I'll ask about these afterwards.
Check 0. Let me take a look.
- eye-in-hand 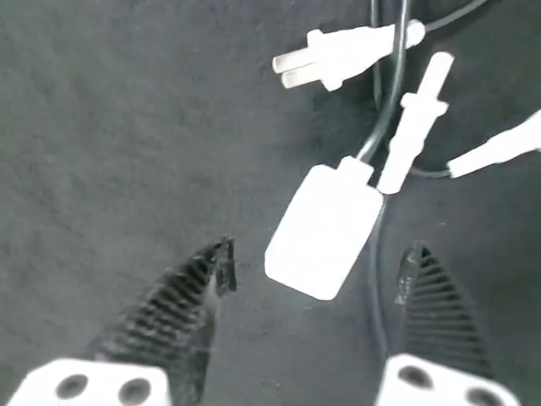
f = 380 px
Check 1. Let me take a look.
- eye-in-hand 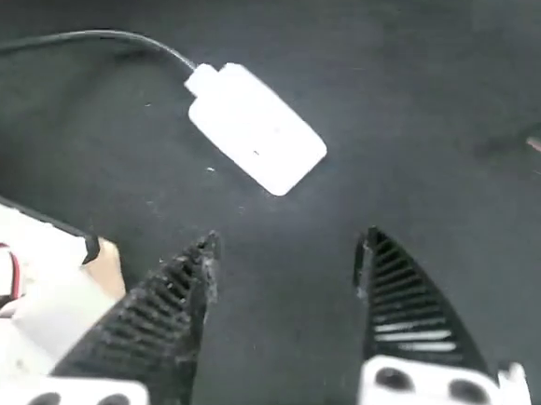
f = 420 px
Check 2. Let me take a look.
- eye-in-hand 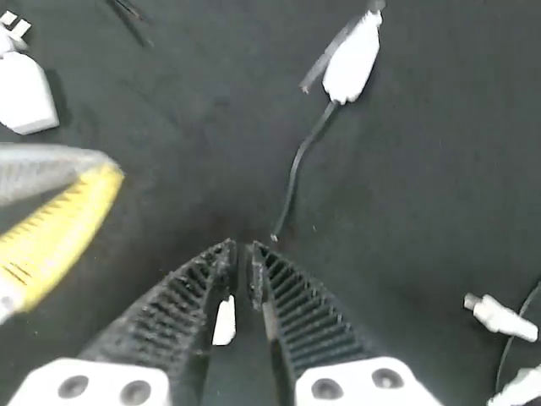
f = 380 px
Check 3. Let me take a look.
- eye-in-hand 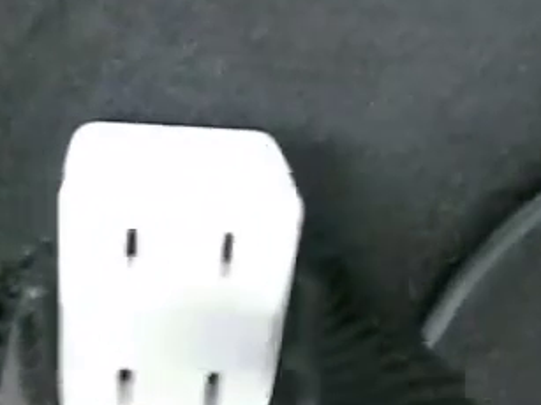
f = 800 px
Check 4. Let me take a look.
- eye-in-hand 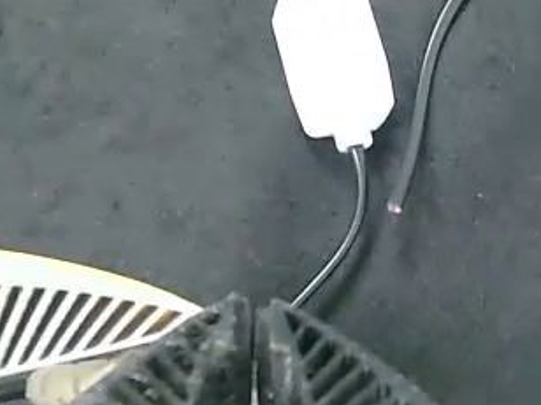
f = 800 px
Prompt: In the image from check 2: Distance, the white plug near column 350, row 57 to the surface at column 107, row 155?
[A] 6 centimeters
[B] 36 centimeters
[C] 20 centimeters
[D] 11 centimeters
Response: [C] 20 centimeters

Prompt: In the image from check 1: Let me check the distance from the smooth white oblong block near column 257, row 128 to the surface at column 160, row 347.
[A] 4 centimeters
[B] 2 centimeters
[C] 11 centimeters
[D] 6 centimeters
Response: [C] 11 centimeters

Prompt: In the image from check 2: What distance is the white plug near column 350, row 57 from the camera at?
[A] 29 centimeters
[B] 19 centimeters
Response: [A] 29 centimeters

